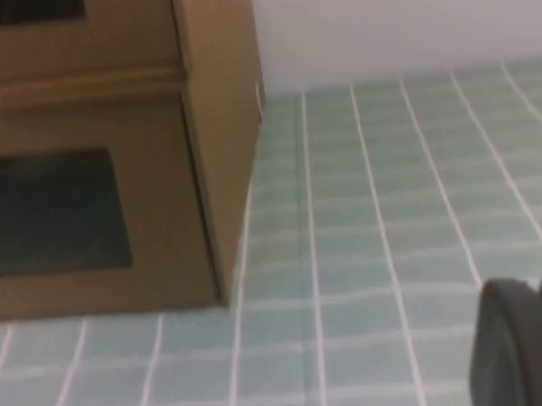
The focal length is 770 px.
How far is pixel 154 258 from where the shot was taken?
1.533 ft

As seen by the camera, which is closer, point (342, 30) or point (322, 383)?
point (322, 383)

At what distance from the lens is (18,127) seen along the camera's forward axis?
0.436 m

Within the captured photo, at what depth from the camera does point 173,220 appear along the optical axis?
0.456 meters

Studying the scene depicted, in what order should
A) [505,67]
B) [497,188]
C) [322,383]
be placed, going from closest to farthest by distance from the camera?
[322,383] → [497,188] → [505,67]

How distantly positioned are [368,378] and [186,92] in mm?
181

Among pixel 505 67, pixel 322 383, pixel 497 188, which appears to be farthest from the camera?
pixel 505 67

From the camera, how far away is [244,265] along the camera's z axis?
50.8cm

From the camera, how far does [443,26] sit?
2.480ft

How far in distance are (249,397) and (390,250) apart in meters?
0.154

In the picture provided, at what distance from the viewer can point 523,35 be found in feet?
2.500

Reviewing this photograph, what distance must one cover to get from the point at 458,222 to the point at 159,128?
21.6 cm

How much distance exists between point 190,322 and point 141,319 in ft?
0.106

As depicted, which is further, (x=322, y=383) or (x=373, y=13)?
(x=373, y=13)

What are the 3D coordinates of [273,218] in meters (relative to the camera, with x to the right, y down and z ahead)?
(0.002, 0.011, 0.558)

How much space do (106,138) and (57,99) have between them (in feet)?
0.115

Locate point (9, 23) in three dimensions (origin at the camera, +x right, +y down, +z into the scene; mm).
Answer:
(-142, -98, 416)

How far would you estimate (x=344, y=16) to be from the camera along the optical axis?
29.45 inches

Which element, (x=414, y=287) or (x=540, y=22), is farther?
(x=540, y=22)

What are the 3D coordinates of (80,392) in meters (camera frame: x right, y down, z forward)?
(-0.104, 0.103, 0.420)

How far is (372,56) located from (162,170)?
38.6cm

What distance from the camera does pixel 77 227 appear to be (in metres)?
0.462

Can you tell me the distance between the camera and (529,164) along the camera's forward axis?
1.910ft
